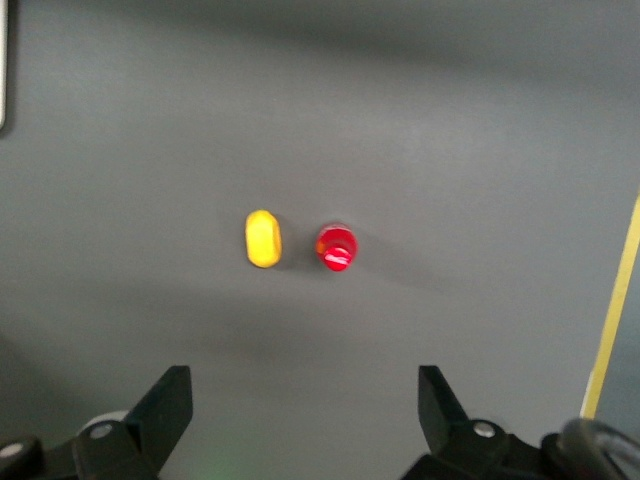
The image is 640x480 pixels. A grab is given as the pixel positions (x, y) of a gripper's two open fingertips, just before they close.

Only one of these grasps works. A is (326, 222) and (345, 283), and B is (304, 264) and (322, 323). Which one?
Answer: A

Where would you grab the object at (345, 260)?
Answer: [[313, 252], [358, 244]]

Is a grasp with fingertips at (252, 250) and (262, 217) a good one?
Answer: No

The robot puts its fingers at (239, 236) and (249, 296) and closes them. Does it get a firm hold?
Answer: No

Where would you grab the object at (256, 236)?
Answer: [[243, 239], [287, 238]]

